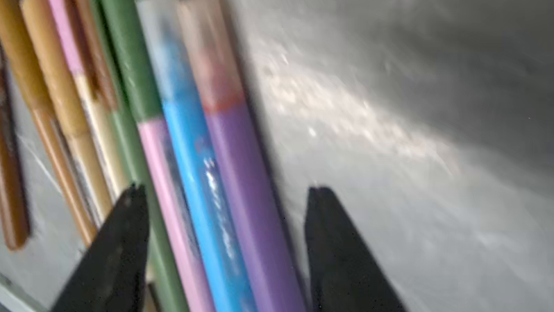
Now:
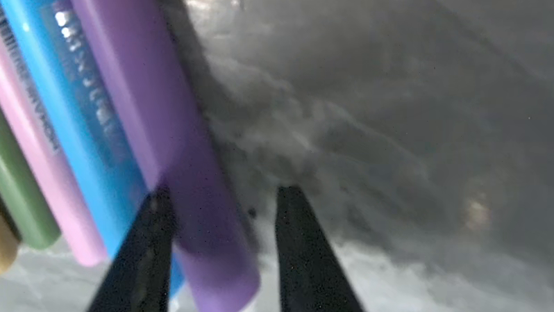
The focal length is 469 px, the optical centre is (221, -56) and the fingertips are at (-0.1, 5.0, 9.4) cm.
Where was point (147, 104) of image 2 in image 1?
[262, 249]
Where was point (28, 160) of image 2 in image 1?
[177, 263]
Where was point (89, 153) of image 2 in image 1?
[221, 268]
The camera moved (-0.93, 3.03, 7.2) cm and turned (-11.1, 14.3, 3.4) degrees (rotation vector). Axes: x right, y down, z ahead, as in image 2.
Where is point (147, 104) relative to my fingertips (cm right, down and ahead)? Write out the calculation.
Same point in image 1: (262, 249)
Lens distortion: small, but non-square pixels can throw off triangulation
Depth: about 9.4 cm
Right of the camera: about -1.5 cm
Down from the camera: about 3.0 cm
Offset = (right, down, depth) - fingertips = (-1.5, 3.0, 9.4) - (-0.1, 5.0, 9.4) = (-1.4, -2.0, 0.0) cm
Between the fingers? maybe
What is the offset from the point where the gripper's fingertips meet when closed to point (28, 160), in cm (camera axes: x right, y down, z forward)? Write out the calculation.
Same point in image 1: (177, 263)
Lens distortion: small
Corrected for the turn = (177, 263) rotated by (11.1, -14.3, -3.4) degrees = (80, 161)
Parallax in x = 80 - 28 = 52 px
Pixels from centre = 80 - 221 = -141 px
Depth = (focal length * move right - pixels from centre * move ahead) / parallax = (469 * (-0.93) - (-141) * 7.2) / 52 = (-436.17 - (-1015.2)) / 52 = 579.03 / 52 = 11.1 cm
Right of the camera: about -4.7 cm
Down from the camera: about 4.9 cm
Offset = (right, down, depth) - fingertips = (-4.7, 4.9, 11.1) - (-0.1, 5.0, 9.4) = (-4.6, -0.1, 1.7) cm
Between the fingers? no
